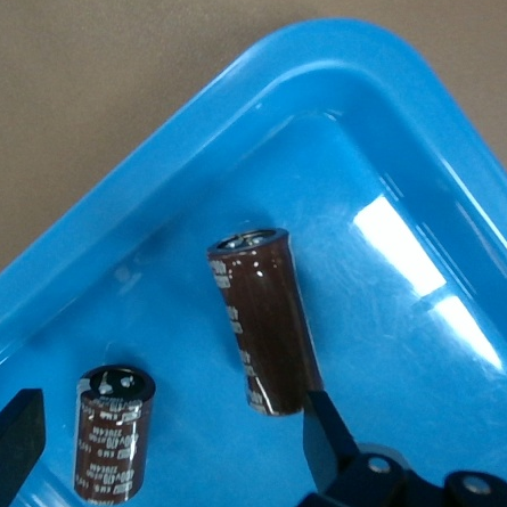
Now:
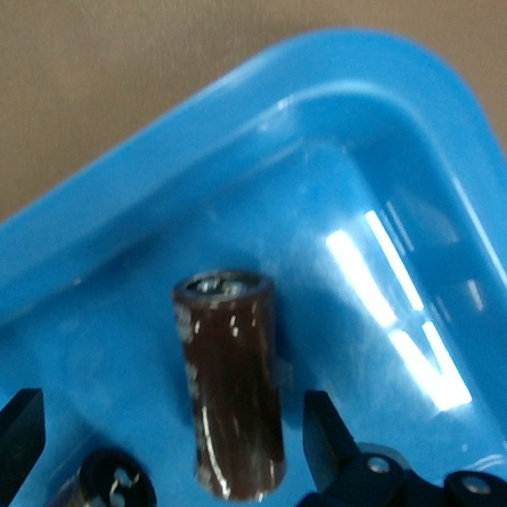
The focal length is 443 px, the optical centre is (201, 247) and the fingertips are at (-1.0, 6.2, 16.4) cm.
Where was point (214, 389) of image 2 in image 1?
[252, 323]
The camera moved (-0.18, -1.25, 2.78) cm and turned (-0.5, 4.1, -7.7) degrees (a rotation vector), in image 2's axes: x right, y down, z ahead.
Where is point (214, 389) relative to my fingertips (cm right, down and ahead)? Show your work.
Match in image 1: (252, 323)
Lens distortion: small
Without the rotation = (252, 323) rotated by (0.5, -4.1, 7.7) degrees = (210, 323)
Parallax in y = 323 − 389 = -66 px
Pixels from centre = 323 − 247 = 76 px
Depth = (focal length × move down − pixels from centre × move ahead) / parallax = (443 × (-1.25) − 76 × 2.78) / (-66) = (-553.75 − 211.28) / (-66) = -765.03 / (-66) = 11.6 cm
Right of the camera = (x − centre x) × depth / focal length = (214 − 201) × 11.6 / 443 = 0.3 cm
Down from the camera = (y − centre y) × depth / focal length = (389 − 247) × 11.6 / 443 = 3.7 cm
From the fingertips = (right, down, depth) − fingertips = (0.3, 3.7, 11.6) − (-1.0, 6.2, 16.4) = (1.3, -2.5, -4.8) cm
Between the fingers? no
